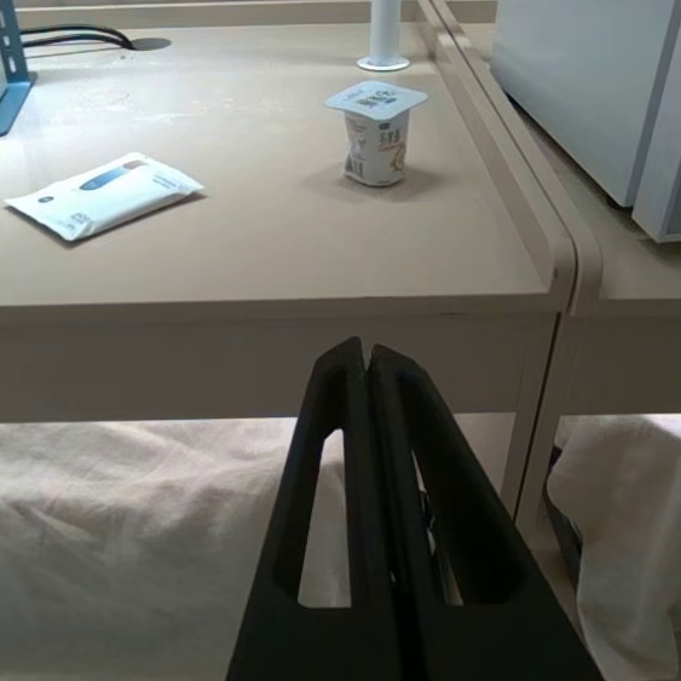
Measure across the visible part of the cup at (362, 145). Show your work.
Physical size ≈ 7.7 cm
Endpoints: (353, 180), (381, 82)
Apparent size = √((381 − 353)² + (180 − 82)²) = 102 px
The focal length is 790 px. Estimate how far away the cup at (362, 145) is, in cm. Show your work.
Depth = focal length × physical size / apparent size = 790 × 7.7 / 102 = 59.6 cm
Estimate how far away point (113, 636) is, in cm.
83.0
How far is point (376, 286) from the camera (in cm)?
50.1
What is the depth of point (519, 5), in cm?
70.0
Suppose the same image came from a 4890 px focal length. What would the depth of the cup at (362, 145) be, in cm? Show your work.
Depth = focal length × physical size / apparent size = 4890 × 7.7 / 102 = 369.1 cm
